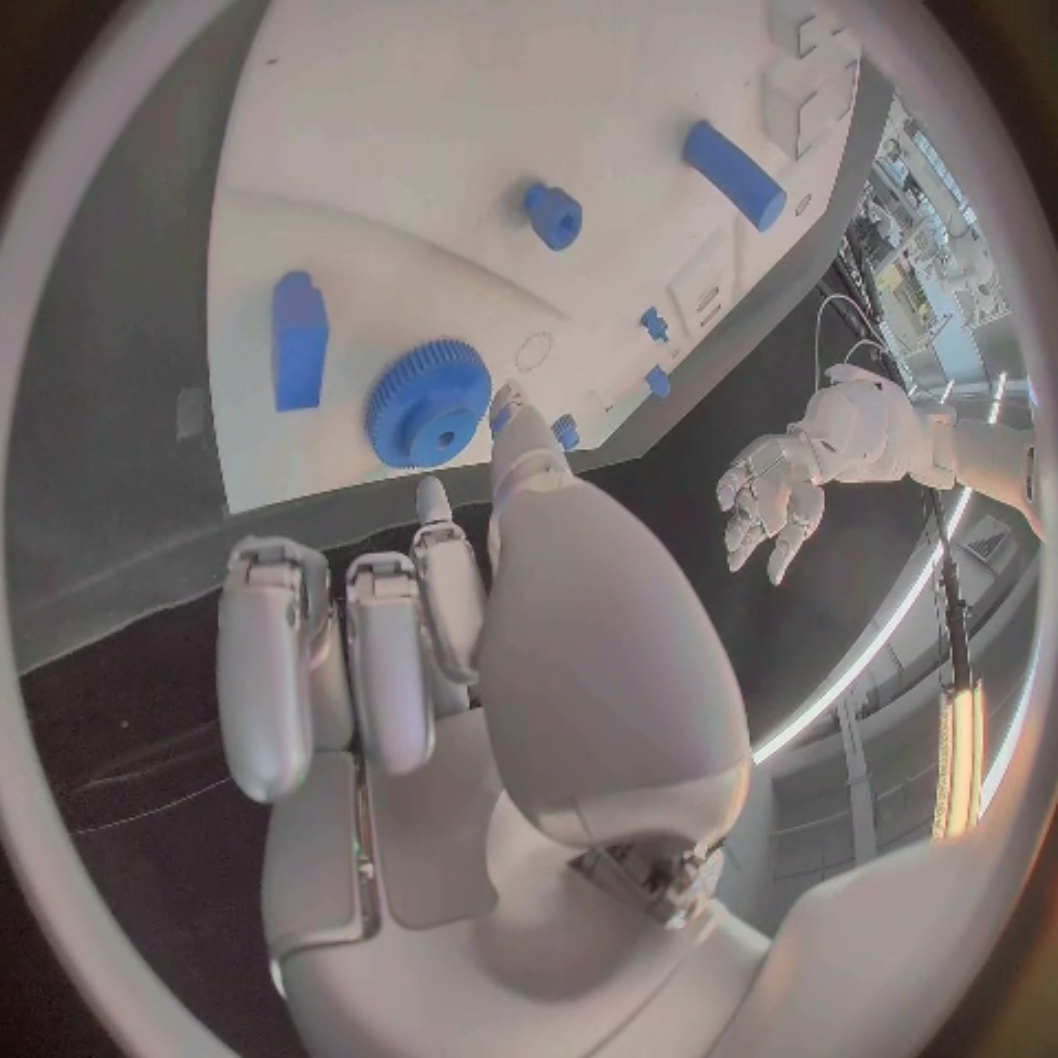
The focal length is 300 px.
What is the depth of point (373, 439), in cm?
11.8
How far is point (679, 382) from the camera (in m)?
0.380
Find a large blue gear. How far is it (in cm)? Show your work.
Pixel: (428, 406)
Endpoints: (379, 456), (480, 354)
Size in pixels = sqrt((480 - 379)^2 + (456 - 354)^2) = 144 px
Physical size: about 5.9 cm
Distance from the camera = focal length * physical size / size in pixels = 300 * 5.9 / 144 = 12.3 cm
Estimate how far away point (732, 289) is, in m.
0.199
